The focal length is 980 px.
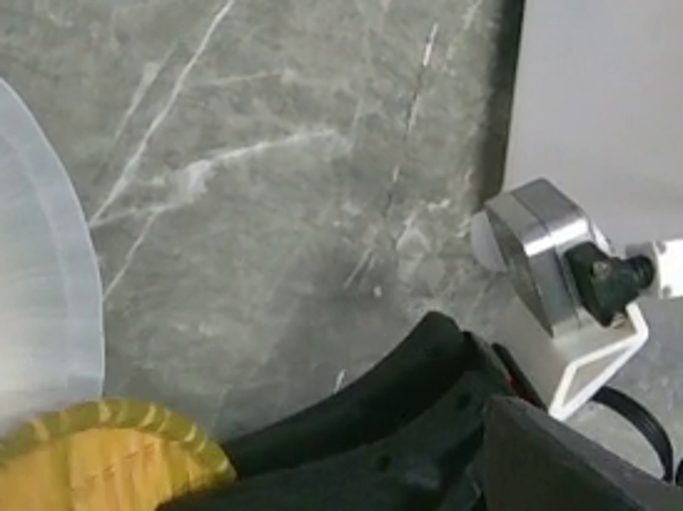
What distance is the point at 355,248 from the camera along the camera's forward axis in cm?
45.4

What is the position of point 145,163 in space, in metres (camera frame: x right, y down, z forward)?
(-0.074, -0.035, 0.366)

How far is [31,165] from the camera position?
0.29m

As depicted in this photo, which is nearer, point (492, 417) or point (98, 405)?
point (492, 417)

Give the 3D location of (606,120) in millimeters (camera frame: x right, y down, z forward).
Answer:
(116, -59, 448)

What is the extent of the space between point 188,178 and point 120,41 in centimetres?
5.8

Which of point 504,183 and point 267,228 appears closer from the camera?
point 267,228

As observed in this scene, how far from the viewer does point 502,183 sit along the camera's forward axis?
19.76 inches

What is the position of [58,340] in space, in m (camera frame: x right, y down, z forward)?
(-0.088, 0.026, 0.295)

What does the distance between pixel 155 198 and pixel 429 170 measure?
0.17 metres

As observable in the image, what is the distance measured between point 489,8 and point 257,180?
0.615 feet

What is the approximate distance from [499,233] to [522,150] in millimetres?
163

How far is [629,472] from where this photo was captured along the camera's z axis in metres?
0.11

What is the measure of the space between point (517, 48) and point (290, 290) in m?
0.21

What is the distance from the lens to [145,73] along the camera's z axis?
0.36 meters

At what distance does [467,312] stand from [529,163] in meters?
0.09

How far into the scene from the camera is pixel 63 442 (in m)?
0.29

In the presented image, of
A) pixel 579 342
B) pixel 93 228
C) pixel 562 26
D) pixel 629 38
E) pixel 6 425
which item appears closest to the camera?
pixel 6 425

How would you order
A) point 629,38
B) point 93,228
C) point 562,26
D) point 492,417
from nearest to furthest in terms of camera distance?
point 492,417, point 93,228, point 629,38, point 562,26

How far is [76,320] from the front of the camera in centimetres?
30.0

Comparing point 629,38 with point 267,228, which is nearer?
point 267,228

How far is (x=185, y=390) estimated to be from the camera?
38.4cm

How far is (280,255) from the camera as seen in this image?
0.42 m
